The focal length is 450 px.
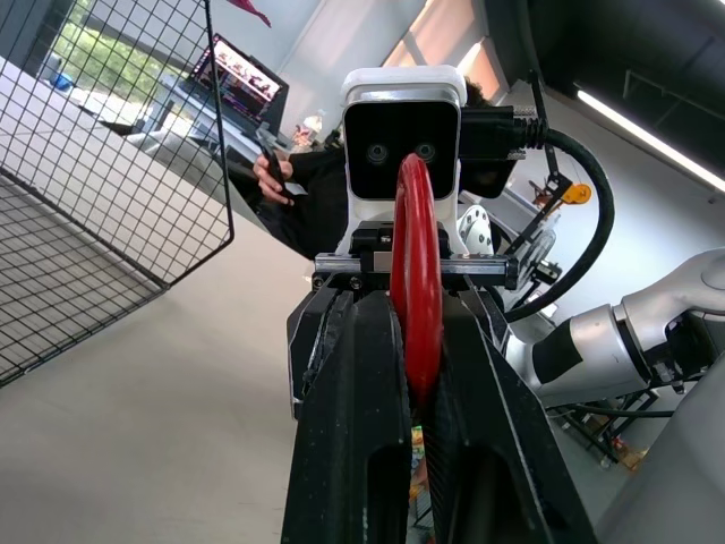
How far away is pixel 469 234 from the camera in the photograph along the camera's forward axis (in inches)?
10.30

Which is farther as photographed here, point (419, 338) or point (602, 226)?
point (602, 226)

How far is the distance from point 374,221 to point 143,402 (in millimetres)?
176

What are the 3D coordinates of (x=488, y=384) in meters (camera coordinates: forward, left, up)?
(0.064, -0.018, -0.016)

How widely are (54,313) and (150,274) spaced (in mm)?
99

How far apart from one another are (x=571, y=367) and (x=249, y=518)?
0.23 m

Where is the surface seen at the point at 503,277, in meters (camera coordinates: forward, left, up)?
(0.168, -0.052, -0.002)

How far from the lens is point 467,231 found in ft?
0.86

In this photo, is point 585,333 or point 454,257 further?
point 585,333

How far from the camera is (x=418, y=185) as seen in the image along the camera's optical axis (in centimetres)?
7.1

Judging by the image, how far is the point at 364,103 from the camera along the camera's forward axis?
14.9 centimetres

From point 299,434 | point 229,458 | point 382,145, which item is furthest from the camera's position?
point 229,458

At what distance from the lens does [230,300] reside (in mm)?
408

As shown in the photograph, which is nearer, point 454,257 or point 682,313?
point 454,257

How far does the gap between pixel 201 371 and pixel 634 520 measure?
10.49 inches

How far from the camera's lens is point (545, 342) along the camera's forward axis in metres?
0.34

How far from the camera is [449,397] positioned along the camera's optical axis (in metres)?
0.07

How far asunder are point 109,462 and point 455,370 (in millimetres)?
210

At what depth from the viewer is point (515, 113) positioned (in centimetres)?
16.1

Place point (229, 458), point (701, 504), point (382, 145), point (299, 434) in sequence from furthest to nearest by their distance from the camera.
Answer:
point (229, 458)
point (701, 504)
point (382, 145)
point (299, 434)

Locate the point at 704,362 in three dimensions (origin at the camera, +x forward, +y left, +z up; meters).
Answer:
(0.259, -0.198, -0.053)

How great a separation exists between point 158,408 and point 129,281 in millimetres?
126

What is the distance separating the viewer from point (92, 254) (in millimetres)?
338
